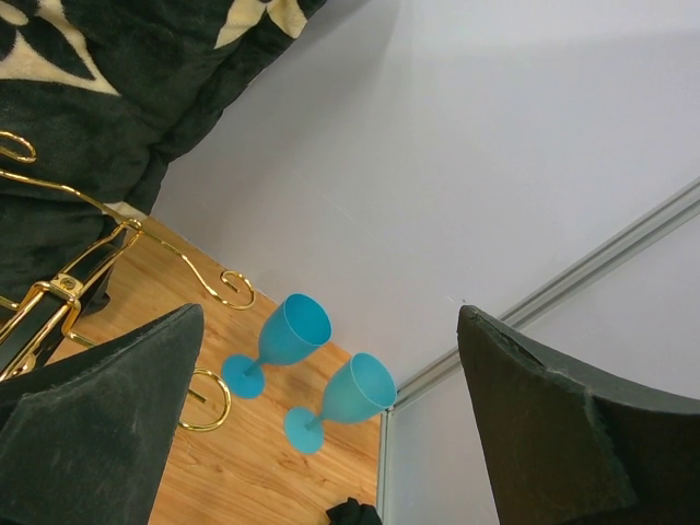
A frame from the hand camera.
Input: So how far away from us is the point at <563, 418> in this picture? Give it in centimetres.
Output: ~7.8 cm.
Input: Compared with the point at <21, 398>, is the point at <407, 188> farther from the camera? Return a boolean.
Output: True
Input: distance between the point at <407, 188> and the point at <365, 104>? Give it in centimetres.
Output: ~14.4 cm.
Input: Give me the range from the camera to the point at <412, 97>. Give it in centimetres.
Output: ~60.2 cm.
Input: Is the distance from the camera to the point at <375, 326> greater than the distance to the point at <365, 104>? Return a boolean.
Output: True
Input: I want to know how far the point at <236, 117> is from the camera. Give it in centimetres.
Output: ~64.2 cm.
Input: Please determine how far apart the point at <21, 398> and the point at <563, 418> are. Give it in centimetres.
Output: ~9.4 cm.
